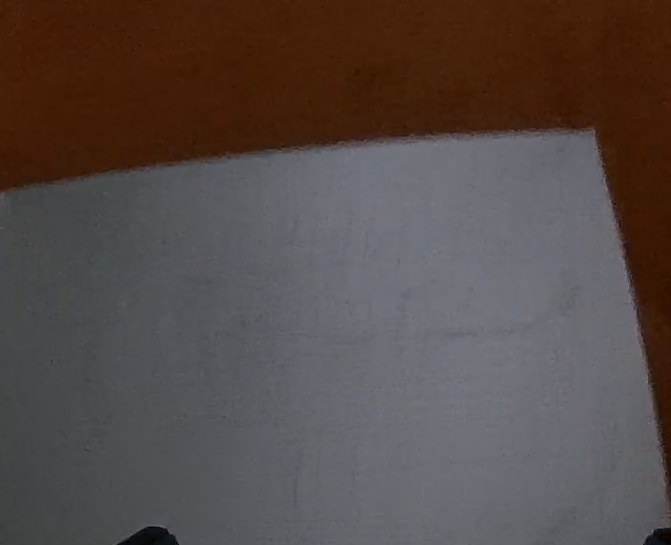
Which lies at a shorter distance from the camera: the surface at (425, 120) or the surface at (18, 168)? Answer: the surface at (425, 120)
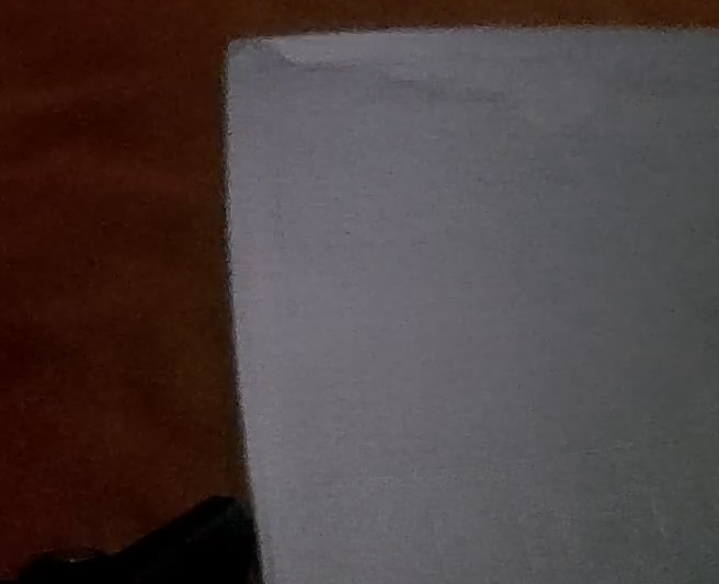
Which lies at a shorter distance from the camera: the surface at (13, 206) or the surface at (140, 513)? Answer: the surface at (140, 513)
